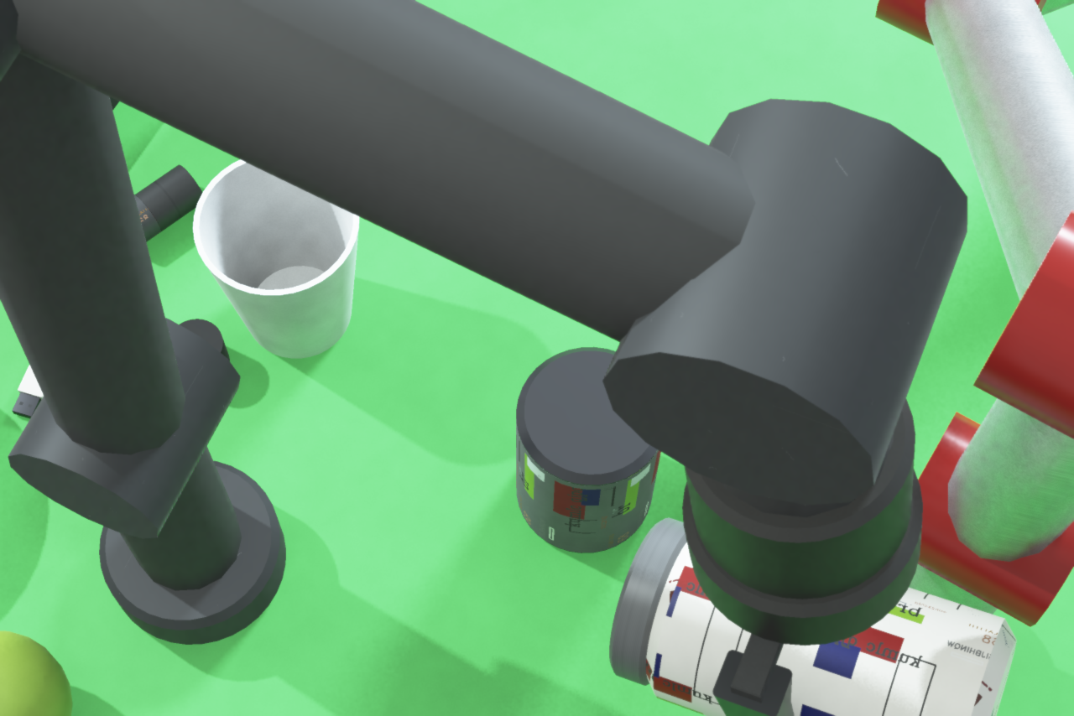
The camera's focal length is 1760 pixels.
For the can at 580,456 versus the battery at 167,200, the deeper object is the battery.
In camera coordinates, the point at 264,554 has a depth of 35.8 inches.
The point at 908,696 has a depth from the camera of 24.3 inches.
The depth of the cup at 278,254 is 39.4 inches.
Looking through the camera, the point at 169,28 is about 16.2 inches away.
